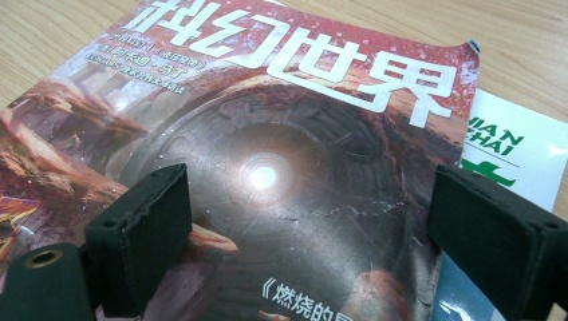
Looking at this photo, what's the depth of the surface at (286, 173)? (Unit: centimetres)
Its depth is about 10.9 centimetres.
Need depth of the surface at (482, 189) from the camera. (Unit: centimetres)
Roughly 7.0 centimetres from the viewpoint.
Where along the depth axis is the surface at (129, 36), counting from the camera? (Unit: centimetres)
Maybe 15.2 centimetres.
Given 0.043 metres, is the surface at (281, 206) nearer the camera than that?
No.
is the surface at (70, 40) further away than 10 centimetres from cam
Yes.
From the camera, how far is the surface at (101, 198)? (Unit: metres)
Looks like 0.105 metres.
